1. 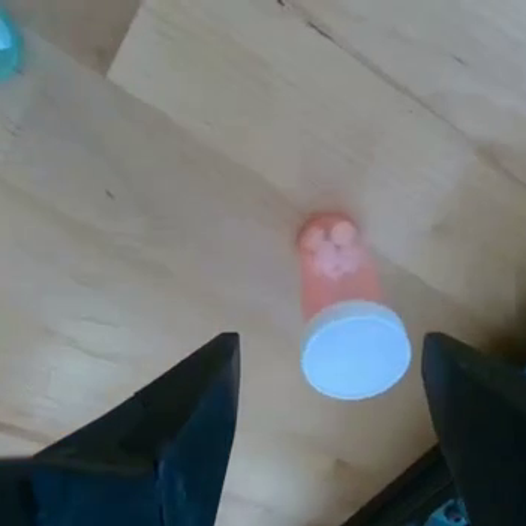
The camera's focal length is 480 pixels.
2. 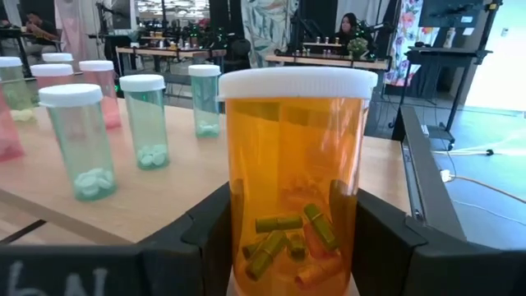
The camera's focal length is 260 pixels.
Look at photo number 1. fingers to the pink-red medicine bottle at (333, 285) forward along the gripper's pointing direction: 25 mm
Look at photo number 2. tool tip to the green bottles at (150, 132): 120 mm
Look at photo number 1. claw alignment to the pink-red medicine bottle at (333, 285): left by 0 mm, then up by 6 mm
